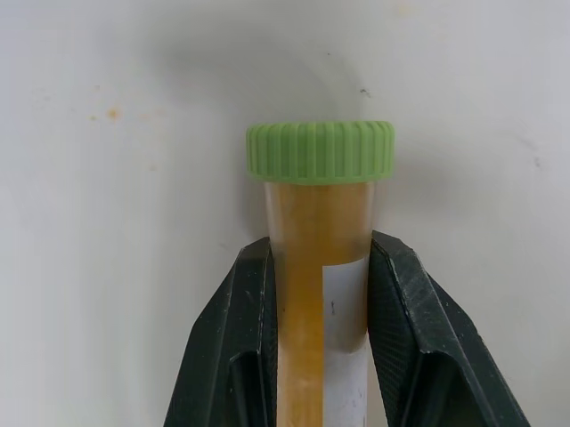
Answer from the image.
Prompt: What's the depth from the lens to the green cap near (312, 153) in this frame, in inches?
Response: Maybe 2.8 in.

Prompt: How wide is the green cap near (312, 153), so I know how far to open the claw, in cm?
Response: The green cap near (312, 153): about 1.3 cm.

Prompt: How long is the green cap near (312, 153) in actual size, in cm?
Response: My estimate is 3.3 cm.

